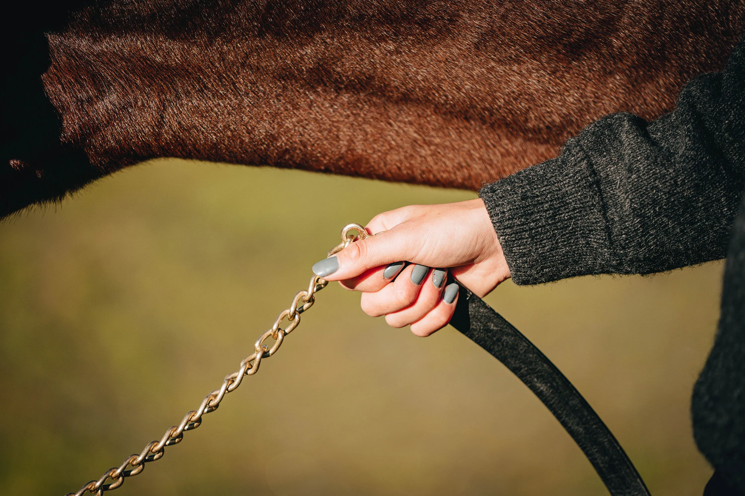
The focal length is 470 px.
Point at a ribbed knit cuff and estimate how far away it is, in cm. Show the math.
Position in the image: (550, 219)
Endpoints: (544, 163), (558, 279)
Size in pixels = √((558 - 544)² + (279 - 163)²) = 117 px
Actual size ≈ 8.5 cm
Distance = focal length × actual size / size in pixels = 470 × 8.5 / 117 = 34.1 cm
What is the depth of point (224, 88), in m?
0.380
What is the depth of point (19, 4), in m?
0.337
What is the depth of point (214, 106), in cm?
38.6
